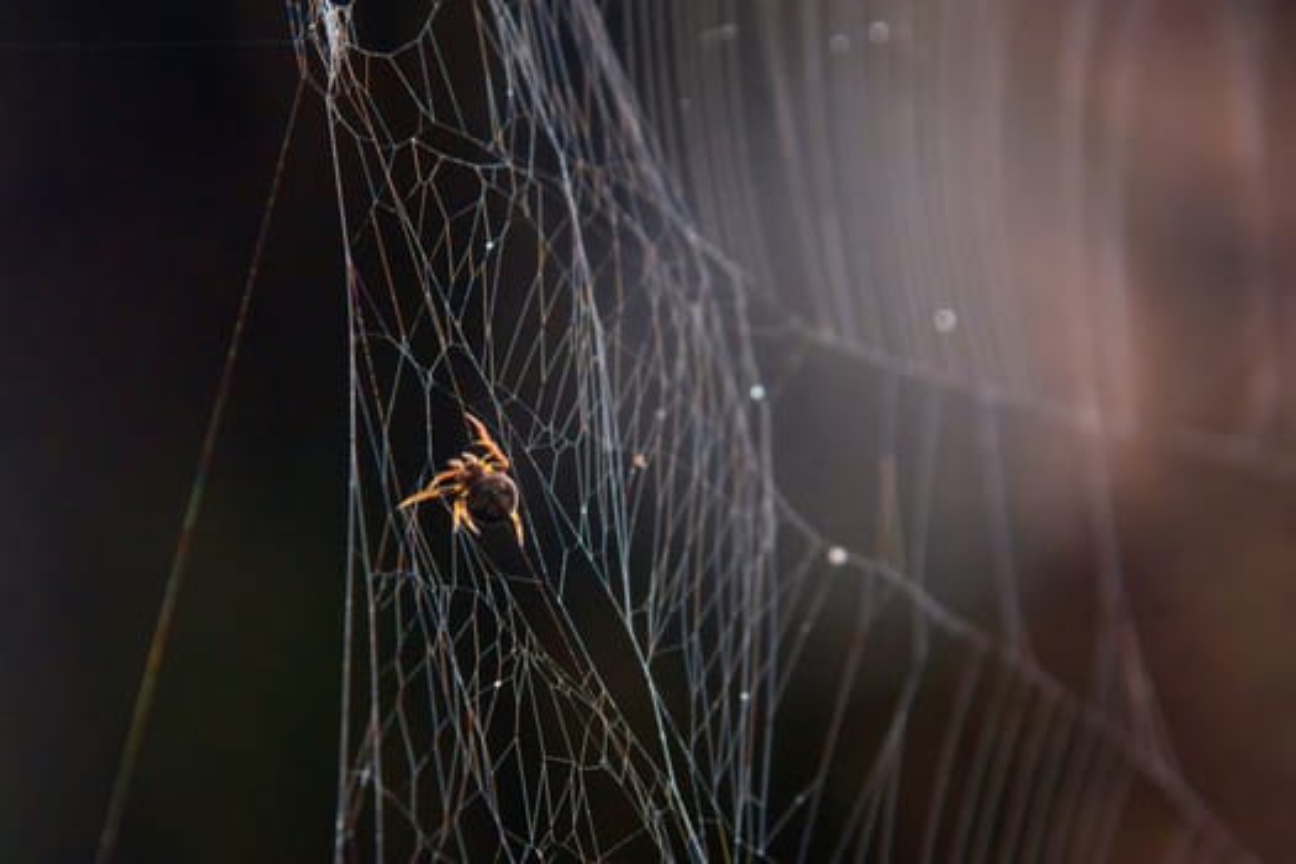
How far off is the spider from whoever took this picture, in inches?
10.4

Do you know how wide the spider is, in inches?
0.6

